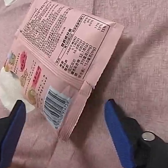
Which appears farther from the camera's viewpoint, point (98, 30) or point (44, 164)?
point (44, 164)

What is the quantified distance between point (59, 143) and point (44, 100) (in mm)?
52

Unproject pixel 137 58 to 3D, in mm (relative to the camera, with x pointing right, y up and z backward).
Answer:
(36, 16, -111)

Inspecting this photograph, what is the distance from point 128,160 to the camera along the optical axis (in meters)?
0.08

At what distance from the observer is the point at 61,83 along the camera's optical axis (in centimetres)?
13.3

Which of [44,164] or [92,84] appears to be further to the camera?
[44,164]

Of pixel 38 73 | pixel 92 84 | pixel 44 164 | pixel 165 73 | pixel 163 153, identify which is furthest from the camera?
pixel 44 164

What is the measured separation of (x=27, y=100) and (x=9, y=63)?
4.9 cm

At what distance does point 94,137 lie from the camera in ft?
0.47

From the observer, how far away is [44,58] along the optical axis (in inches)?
5.64

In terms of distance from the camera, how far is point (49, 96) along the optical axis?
0.14 m

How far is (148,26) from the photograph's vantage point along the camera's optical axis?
106mm

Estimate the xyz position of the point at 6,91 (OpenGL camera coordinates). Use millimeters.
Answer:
(-92, -11, -193)

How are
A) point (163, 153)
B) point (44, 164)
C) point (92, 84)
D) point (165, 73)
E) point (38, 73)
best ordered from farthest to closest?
point (44, 164)
point (38, 73)
point (92, 84)
point (165, 73)
point (163, 153)

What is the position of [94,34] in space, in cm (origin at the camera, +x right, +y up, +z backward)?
(0.8, 3.4, -11.7)

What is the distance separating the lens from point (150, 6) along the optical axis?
0.352 feet

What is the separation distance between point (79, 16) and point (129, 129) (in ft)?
0.29

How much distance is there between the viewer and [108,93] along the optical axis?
12.9 cm

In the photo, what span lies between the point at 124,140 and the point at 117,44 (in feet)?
0.22

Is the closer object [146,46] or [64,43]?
[146,46]

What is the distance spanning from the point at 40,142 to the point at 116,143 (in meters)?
0.11

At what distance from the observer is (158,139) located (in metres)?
0.08
